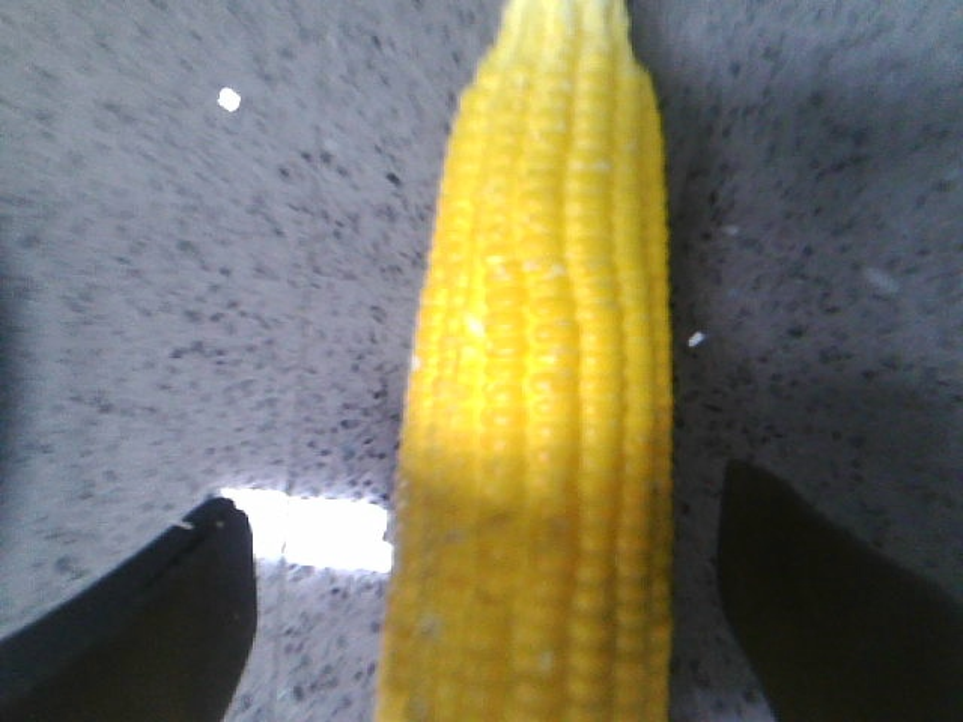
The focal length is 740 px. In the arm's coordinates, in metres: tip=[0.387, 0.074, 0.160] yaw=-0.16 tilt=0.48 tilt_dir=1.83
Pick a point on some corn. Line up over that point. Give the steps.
Corn: pixel (533, 405)
Where the gripper would land: (495, 547)
Gap right in the image ~ 0.007 m
Gap up in the image ~ 0.022 m
Image right, in the arm's axes = (cos(yaw), sin(yaw)) = (cos(-0.16), sin(-0.16)) = (0.987, -0.159)
Image up, in the arm's axes = (-sin(yaw), cos(yaw)) = (0.159, 0.987)
Move = gap right * image right + gap up * image up = 0.007 * (0.987, -0.159) + 0.022 * (0.159, 0.987) = (0.010, 0.021) m
New position = tip + move = (0.387, 0.074) + (0.010, 0.021) = (0.397, 0.095) m
Distance to move = sqrt(0.010**2 + 0.021**2) = 0.023 m
Lined up before the move (within 0.02 m)? 0.023 >= 0.02, so no
